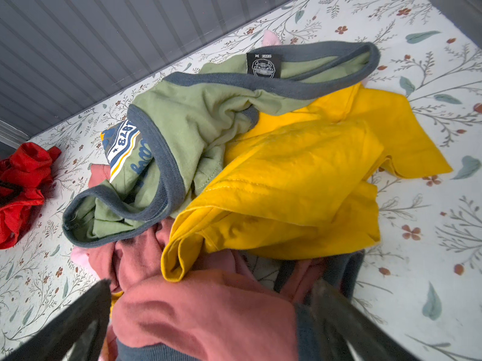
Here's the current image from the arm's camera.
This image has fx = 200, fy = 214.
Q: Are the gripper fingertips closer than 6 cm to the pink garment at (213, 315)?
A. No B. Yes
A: B
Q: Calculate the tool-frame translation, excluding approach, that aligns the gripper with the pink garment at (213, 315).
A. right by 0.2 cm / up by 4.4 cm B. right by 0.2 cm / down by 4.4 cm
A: B
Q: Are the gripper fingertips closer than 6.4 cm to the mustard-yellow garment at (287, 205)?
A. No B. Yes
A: A
